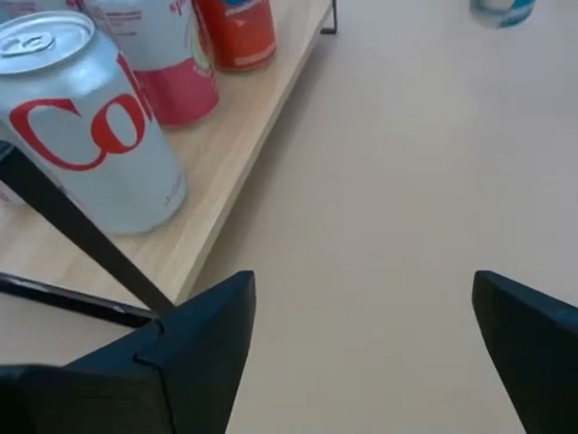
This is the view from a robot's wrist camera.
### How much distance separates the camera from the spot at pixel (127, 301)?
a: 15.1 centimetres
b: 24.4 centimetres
b

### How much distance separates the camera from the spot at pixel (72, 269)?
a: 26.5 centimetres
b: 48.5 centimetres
a

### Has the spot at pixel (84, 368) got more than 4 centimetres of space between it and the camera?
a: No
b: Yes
b

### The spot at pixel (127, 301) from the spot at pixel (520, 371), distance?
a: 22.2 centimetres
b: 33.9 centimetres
a

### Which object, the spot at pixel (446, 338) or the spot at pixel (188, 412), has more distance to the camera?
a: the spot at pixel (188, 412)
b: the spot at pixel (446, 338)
b

